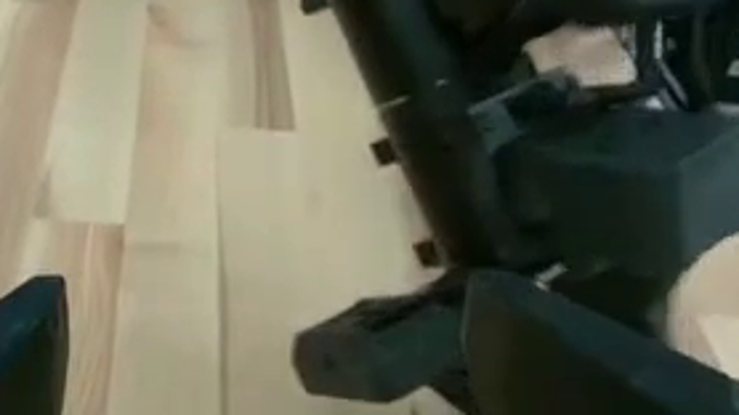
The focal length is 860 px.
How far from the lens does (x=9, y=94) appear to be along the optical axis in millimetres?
449

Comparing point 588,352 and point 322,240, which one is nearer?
point 588,352

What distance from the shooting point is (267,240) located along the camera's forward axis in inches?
16.27

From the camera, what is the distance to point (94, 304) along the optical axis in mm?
361

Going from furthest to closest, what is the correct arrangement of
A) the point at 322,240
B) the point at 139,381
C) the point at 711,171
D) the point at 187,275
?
the point at 322,240 → the point at 187,275 → the point at 139,381 → the point at 711,171

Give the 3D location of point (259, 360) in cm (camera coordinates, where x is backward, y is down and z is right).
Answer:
(-36.3, 6.4, -4.7)

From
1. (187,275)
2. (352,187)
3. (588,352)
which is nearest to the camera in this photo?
(588,352)

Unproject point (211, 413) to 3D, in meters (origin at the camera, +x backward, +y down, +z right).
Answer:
(-0.338, 0.081, -0.063)

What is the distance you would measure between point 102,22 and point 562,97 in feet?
1.06

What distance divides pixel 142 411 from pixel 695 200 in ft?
0.68

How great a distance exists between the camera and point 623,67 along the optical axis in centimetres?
60.5

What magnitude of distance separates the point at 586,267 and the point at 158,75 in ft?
0.96

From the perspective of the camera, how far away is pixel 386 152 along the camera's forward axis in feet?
1.09

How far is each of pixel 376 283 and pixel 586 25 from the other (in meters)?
0.19

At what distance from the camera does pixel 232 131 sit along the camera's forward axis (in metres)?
0.47

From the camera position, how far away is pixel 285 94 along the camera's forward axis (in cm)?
50.2

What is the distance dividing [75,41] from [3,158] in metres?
0.12

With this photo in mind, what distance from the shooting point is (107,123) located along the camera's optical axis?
44.9 centimetres

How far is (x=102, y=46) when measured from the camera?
499mm

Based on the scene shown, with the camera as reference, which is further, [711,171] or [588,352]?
[711,171]

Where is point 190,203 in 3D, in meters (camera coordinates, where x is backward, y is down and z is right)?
(-0.419, -0.002, -0.089)

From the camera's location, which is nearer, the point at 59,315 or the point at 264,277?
the point at 59,315

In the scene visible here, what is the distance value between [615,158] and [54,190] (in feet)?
0.86
